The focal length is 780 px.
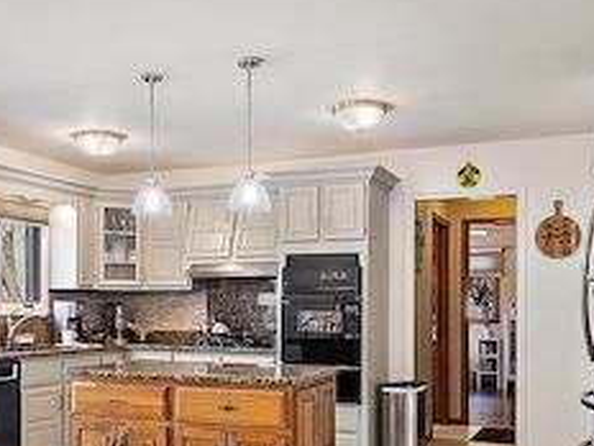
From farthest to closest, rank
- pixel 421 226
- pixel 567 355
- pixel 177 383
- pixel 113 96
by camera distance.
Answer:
pixel 421 226, pixel 567 355, pixel 113 96, pixel 177 383

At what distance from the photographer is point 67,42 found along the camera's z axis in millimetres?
3778

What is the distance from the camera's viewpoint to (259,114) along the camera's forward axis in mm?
5125

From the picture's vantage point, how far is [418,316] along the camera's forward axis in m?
6.47

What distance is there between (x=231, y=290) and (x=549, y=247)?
8.84ft

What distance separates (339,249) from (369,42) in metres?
2.25

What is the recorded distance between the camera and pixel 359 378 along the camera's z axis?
18.4 ft

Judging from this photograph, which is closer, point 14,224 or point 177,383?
point 177,383

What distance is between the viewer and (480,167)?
240 inches

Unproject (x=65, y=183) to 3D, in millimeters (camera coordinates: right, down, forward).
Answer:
(-1921, -307, 6396)

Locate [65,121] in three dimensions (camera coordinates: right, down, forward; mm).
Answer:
(-1571, -661, 5280)

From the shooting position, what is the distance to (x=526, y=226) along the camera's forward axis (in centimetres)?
586

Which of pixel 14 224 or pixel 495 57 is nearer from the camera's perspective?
pixel 495 57

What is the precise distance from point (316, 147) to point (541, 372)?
7.92 feet

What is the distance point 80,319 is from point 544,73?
434 cm

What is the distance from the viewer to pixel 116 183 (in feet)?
23.6

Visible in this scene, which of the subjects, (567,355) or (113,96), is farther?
(567,355)

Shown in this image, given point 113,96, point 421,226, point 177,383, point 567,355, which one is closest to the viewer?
point 177,383

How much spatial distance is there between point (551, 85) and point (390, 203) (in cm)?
198

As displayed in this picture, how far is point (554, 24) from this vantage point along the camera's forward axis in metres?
3.70

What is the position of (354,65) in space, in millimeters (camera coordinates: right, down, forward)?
(288, -794, 4197)

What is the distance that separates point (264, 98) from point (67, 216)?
8.84 feet

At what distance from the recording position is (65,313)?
6692 mm
